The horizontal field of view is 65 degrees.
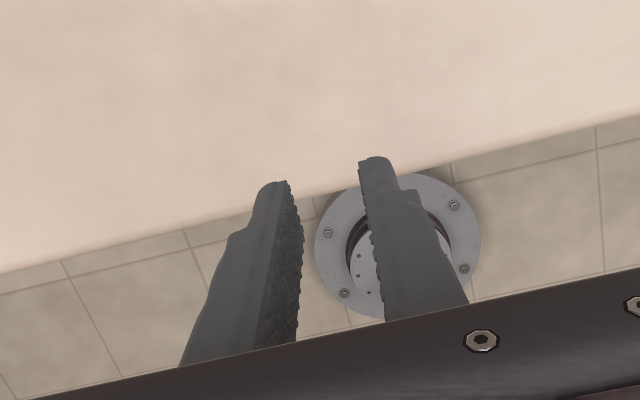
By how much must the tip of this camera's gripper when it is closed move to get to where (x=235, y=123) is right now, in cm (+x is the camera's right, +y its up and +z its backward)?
(-5.3, 4.5, -10.9)

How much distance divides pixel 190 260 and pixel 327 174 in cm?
91.2

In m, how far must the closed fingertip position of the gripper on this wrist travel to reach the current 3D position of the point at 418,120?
0.128

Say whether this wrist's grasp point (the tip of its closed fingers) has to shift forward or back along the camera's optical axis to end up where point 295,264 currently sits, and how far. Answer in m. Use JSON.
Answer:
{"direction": "back", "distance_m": 0.030}

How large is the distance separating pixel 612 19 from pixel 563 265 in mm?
995

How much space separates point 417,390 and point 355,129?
0.243 metres

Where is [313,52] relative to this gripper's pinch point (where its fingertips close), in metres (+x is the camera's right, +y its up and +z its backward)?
(-0.007, 0.082, -0.093)

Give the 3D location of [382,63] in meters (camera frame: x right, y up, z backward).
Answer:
(0.035, 0.076, -0.281)

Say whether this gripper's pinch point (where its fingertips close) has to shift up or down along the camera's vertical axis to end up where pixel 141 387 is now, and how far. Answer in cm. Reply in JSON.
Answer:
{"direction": "down", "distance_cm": 2.9}

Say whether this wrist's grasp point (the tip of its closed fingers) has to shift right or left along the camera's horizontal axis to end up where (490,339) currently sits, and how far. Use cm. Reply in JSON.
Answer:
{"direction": "right", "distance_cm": 1.8}

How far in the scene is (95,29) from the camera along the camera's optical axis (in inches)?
10.84

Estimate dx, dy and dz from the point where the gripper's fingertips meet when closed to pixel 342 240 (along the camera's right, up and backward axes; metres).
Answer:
(0.044, -0.087, -0.892)

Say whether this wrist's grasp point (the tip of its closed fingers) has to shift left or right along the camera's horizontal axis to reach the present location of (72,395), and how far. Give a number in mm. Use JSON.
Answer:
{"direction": "left", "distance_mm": 43}

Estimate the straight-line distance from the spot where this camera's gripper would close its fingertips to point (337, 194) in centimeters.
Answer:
86.9

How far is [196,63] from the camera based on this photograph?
11.09 inches

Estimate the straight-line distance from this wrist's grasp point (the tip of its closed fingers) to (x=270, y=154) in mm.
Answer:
124

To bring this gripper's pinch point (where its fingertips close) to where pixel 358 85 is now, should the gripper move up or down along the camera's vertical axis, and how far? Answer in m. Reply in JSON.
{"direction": "up", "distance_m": 0.065}

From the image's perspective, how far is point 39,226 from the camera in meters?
0.322

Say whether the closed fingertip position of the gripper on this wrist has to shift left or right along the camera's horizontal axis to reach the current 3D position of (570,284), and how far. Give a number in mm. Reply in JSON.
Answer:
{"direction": "right", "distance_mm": 32}

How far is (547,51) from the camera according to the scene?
0.277 m
